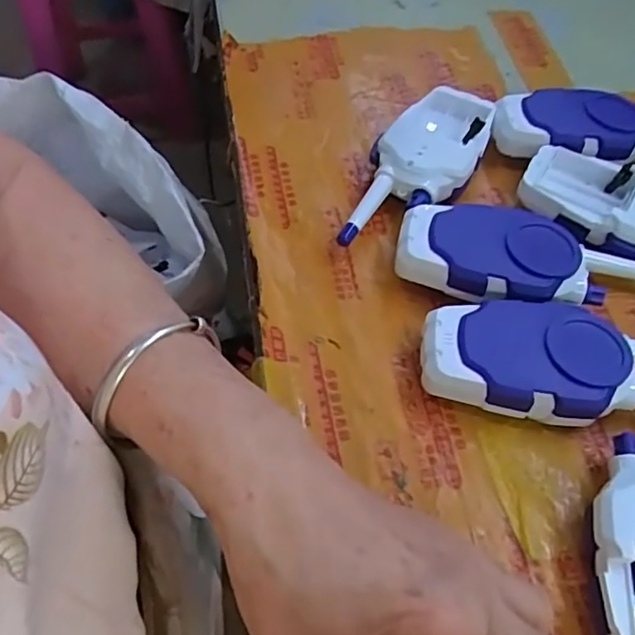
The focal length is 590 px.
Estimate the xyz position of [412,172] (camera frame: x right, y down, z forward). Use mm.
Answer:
(62, -95, 390)

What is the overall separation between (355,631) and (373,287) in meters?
0.225

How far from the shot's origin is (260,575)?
0.191m

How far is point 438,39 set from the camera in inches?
21.35

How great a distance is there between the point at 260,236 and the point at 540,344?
0.612 ft

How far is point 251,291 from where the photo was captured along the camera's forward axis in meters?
0.354

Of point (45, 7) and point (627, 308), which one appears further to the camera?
point (45, 7)

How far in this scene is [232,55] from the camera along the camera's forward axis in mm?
490

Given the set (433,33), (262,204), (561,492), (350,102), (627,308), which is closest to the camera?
(561,492)

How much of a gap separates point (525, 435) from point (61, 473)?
0.751 feet

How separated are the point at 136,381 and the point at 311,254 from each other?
0.597 feet

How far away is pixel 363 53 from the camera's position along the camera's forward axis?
1.654 feet

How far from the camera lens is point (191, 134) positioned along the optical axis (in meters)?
1.340

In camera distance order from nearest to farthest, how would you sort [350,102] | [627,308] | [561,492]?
[561,492], [627,308], [350,102]

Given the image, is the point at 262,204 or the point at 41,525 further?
the point at 262,204

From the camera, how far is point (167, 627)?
251 millimetres

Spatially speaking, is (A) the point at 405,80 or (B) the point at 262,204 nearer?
(B) the point at 262,204

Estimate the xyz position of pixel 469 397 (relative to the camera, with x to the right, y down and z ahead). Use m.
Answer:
(0.079, 0.042, 0.309)

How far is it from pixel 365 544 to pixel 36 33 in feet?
4.630

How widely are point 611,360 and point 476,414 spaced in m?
0.074

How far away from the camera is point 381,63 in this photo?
0.504 metres

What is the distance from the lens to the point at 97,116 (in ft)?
1.679

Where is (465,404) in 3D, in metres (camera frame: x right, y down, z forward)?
(0.080, 0.047, 0.323)
